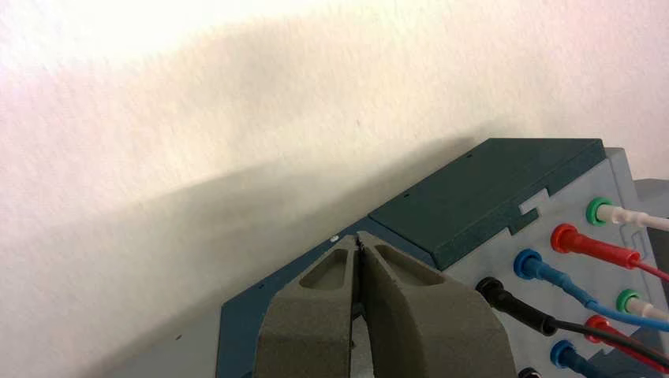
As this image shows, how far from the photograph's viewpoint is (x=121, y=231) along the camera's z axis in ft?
0.598

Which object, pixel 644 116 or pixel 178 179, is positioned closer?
pixel 178 179

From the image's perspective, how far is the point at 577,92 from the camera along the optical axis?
25.2cm

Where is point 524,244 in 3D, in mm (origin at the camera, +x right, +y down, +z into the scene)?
(82, 23, 146)

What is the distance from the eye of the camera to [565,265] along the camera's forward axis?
0.509 feet

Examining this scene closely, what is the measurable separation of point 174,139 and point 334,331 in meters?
0.151

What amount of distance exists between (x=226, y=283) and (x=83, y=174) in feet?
0.313

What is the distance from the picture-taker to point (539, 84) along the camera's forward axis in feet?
0.790

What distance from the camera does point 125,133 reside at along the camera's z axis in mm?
176

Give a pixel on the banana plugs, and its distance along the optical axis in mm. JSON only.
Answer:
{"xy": [584, 243], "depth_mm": 144}

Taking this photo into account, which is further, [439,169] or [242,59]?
[439,169]

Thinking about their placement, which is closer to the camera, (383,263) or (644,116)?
(383,263)

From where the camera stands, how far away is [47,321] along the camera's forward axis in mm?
179

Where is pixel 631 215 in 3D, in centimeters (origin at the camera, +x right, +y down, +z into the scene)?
(12.8, 1.1, 14.6)

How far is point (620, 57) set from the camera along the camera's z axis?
258 millimetres

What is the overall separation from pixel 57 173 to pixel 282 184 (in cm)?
11.4

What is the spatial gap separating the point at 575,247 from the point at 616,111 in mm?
189

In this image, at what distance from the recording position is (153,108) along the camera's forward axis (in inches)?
6.98
